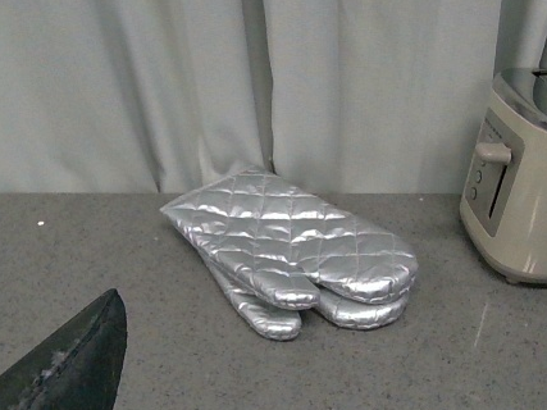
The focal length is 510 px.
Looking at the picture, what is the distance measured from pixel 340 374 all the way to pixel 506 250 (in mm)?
219

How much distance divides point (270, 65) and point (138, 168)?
0.221 m

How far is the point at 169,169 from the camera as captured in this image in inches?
26.57

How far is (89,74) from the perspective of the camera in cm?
58.8

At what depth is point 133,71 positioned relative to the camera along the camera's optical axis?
60.5cm

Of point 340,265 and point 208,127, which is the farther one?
point 208,127

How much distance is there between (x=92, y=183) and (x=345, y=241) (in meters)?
0.352

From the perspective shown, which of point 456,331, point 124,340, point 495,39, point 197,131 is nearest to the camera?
point 124,340

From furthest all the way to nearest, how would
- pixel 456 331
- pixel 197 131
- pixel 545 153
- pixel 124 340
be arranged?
pixel 197 131, pixel 456 331, pixel 545 153, pixel 124 340

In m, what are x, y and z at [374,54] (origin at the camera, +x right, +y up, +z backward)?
(0.118, 0.175, -0.593)

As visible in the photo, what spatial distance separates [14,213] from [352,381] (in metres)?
0.462

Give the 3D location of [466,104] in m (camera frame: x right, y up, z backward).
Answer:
(0.233, 0.121, -0.610)

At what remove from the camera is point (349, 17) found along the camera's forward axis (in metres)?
0.571

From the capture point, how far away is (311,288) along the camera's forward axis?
18.24 inches

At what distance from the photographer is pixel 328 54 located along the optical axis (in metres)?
0.566

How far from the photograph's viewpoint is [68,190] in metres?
0.683

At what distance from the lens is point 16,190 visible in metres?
0.682

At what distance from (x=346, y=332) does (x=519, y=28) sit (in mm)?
399

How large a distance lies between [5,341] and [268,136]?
0.367 metres

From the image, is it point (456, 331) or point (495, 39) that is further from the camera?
point (495, 39)

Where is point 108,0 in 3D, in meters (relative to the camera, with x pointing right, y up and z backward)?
(-0.179, 0.221, -0.557)

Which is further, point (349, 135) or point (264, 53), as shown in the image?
point (349, 135)

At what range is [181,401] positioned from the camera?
410 millimetres
